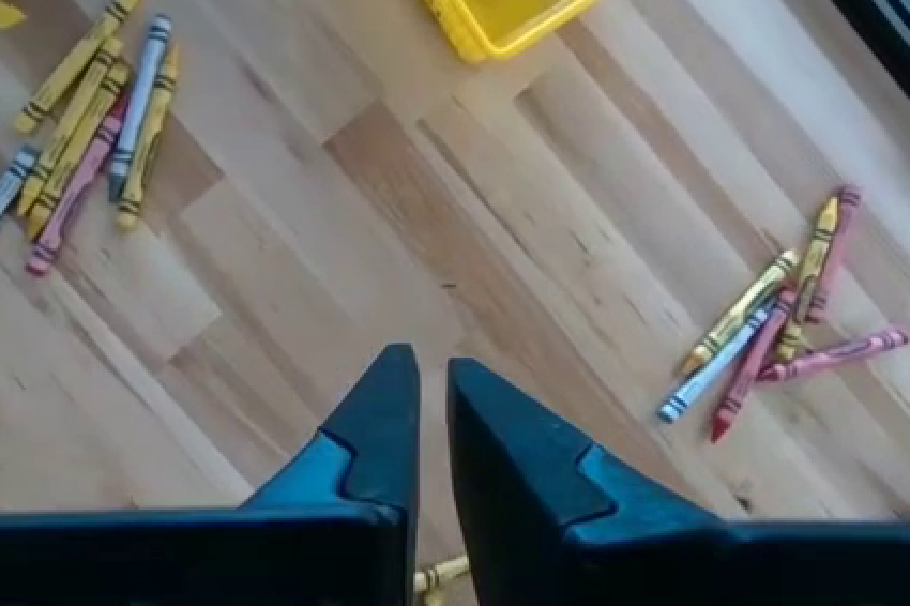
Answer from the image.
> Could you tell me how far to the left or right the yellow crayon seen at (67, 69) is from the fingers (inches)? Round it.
left 6 inches
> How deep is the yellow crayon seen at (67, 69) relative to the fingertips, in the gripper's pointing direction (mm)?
236 millimeters
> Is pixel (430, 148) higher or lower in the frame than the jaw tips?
higher
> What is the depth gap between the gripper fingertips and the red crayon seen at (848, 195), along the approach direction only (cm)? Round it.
27 centimeters
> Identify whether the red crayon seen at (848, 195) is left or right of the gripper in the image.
right
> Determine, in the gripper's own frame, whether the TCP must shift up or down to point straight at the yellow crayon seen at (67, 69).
up
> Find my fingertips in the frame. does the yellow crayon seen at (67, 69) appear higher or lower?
higher
